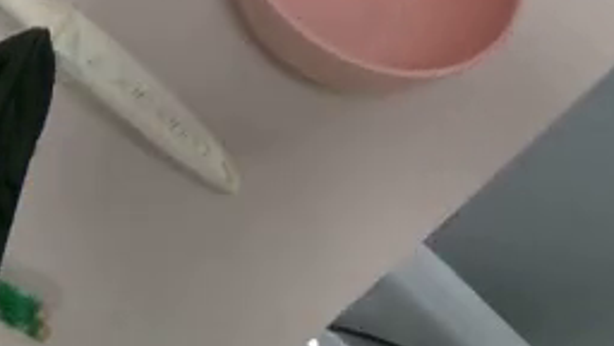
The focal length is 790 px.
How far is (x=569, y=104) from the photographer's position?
45.0 centimetres

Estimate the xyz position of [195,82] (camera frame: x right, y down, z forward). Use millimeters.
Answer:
(-55, -43, 376)

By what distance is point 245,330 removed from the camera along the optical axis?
0.342 meters

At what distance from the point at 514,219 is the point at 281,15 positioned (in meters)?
0.726

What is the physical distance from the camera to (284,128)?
0.382m

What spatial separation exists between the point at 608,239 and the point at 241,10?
2.156 feet

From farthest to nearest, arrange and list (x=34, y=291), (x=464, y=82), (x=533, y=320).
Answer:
1. (x=533, y=320)
2. (x=464, y=82)
3. (x=34, y=291)

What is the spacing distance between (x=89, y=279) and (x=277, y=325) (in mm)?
82

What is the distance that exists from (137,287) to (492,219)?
75.5cm

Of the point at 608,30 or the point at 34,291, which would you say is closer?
the point at 34,291

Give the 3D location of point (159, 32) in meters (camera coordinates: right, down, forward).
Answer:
(-0.073, -0.069, 0.379)

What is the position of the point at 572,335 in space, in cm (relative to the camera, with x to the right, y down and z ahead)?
(36.3, 22.2, 110.7)

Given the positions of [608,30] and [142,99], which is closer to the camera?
[142,99]

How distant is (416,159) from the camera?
0.401 metres

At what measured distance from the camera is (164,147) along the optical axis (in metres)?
0.355

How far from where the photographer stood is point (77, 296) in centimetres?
32.4

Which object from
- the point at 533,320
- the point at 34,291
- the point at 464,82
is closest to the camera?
the point at 34,291

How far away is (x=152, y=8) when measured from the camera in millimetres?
382

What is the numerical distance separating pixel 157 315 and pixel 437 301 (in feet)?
2.926

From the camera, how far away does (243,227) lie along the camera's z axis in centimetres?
35.8

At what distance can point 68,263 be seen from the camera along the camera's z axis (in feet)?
1.073

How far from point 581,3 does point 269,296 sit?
280mm

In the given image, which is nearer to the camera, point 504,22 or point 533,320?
point 504,22
